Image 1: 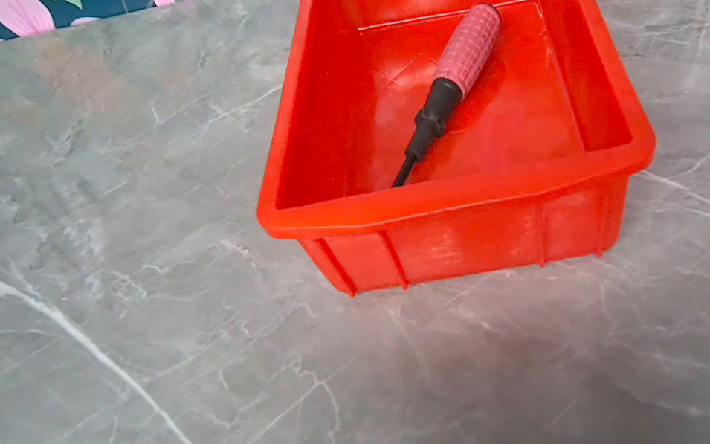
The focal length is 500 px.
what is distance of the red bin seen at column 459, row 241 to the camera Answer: ~18.4 cm
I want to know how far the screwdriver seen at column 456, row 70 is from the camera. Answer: ~24.7 cm
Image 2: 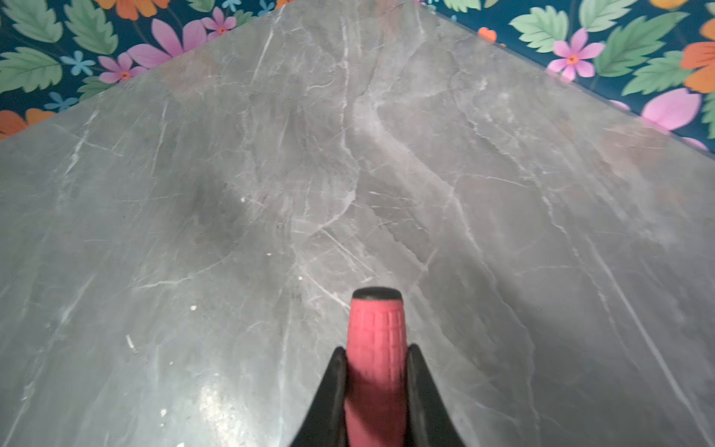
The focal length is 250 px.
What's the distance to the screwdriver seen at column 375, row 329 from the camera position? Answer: ~8.3 cm
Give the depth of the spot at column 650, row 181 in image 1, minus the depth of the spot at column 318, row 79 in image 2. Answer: -14.5 cm
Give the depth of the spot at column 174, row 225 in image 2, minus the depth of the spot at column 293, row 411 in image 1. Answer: 5.8 cm
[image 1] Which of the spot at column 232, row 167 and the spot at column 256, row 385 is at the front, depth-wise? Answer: The spot at column 256, row 385
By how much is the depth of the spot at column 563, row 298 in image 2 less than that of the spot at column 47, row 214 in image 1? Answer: 9.9 cm
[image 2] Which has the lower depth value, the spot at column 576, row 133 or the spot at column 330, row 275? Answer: The spot at column 330, row 275
